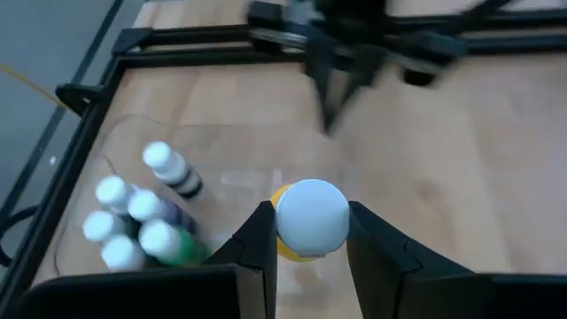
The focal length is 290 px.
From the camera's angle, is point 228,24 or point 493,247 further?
point 228,24

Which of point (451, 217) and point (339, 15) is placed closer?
point (339, 15)

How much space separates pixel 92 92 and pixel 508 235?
1.910ft

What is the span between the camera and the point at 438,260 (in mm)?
63

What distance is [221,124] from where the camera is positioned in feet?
1.37

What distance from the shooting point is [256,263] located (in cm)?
6.2

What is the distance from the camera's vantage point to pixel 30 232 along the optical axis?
1.158ft

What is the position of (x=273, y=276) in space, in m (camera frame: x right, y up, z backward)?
(-0.003, -0.026, -0.066)

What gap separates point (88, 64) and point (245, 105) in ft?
6.24

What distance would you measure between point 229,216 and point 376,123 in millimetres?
227

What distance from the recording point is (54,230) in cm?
36.4

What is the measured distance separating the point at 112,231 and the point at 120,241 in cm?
1.4

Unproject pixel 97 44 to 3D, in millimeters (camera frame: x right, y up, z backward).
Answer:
(-1245, 781, -1880)

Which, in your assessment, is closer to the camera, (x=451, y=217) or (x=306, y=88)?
(x=451, y=217)

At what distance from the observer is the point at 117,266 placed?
233 millimetres

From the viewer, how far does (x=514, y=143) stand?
35.2 centimetres

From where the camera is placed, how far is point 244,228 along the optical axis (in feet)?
0.27
